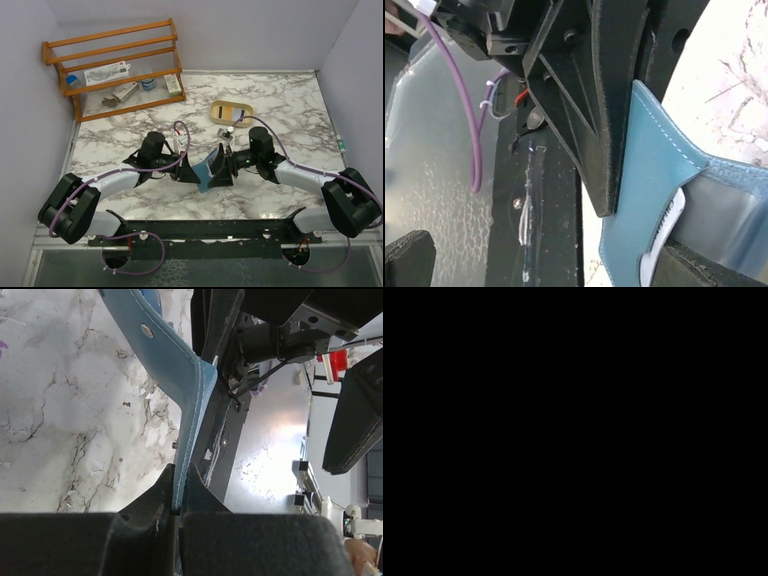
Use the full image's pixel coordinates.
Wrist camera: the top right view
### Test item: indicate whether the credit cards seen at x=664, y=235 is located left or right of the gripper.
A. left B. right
B

